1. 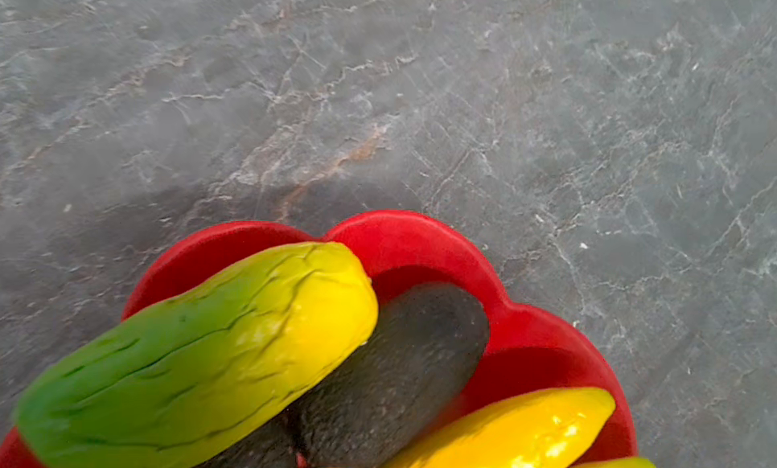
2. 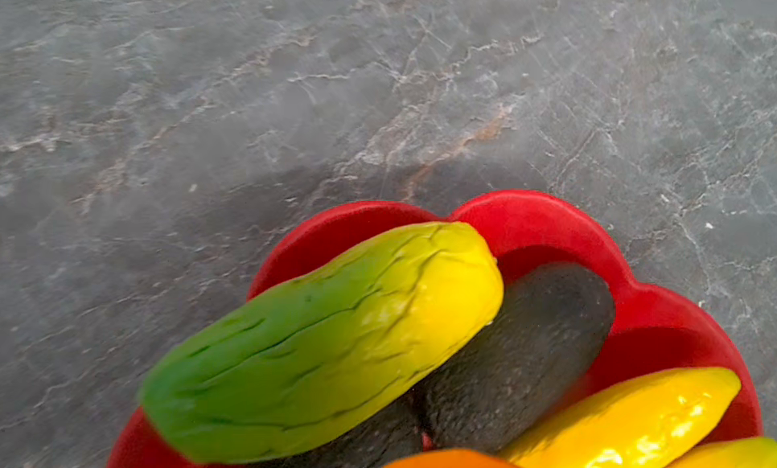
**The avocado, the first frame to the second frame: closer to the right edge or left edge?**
Right edge.

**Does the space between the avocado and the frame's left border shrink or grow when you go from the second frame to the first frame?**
Shrink.

